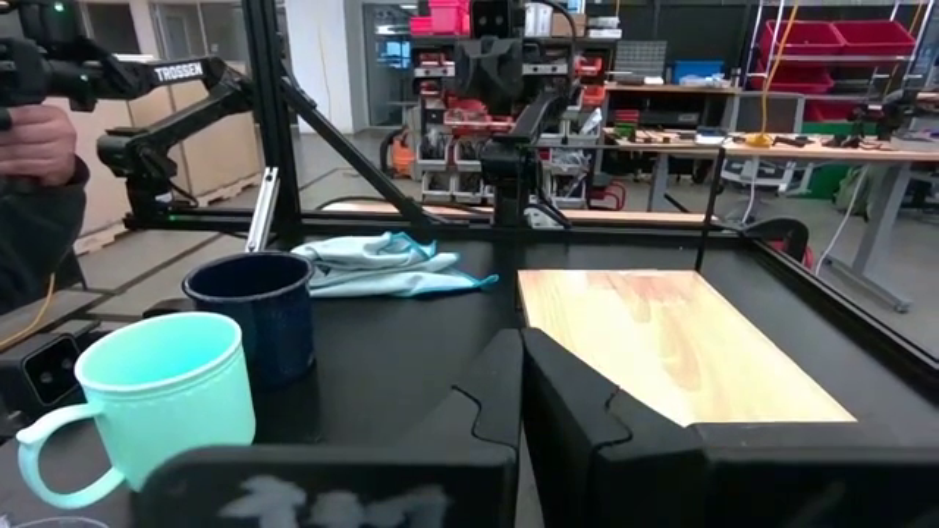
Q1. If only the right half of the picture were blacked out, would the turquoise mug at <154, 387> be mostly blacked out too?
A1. no

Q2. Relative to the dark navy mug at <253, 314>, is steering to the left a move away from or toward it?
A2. toward

